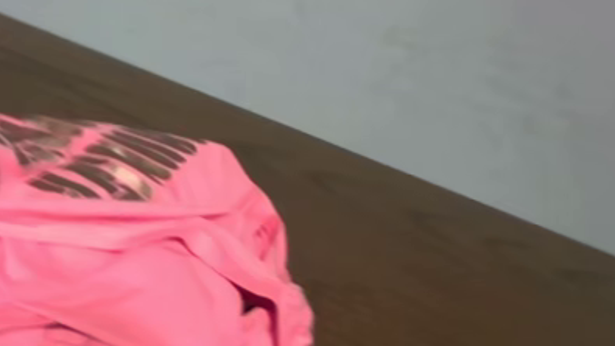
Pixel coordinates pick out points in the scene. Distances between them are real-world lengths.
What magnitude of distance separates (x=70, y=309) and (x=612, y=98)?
0.605 metres

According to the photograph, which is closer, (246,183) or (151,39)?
(246,183)

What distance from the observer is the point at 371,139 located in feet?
2.069

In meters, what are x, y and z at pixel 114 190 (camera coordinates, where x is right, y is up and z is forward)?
(-0.124, -0.012, 0.320)

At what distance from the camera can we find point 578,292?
0.556 meters

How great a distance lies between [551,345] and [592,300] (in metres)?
0.143

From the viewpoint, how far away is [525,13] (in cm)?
55.8

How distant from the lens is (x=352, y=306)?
38.5cm

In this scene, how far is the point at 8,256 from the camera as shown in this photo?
265mm

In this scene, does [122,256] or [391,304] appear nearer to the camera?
[122,256]

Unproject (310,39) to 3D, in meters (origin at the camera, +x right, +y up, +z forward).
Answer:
(0.003, 0.149, 0.580)

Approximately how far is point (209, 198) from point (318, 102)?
28.4cm

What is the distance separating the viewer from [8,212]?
27.3 cm

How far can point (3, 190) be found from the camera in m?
0.282

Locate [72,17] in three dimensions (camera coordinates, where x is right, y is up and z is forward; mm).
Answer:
(-269, 177, 580)

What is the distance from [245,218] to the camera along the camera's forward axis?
344mm

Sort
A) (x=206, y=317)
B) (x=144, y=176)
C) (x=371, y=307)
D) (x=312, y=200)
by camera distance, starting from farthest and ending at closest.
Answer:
(x=312, y=200) → (x=371, y=307) → (x=144, y=176) → (x=206, y=317)

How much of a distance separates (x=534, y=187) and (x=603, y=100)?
12.7 cm

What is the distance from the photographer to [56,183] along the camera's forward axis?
306 millimetres

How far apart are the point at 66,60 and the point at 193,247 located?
1.172 ft

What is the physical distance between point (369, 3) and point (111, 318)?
435 millimetres

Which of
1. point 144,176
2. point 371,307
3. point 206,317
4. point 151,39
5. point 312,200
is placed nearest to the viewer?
point 206,317

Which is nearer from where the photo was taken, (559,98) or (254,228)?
(254,228)
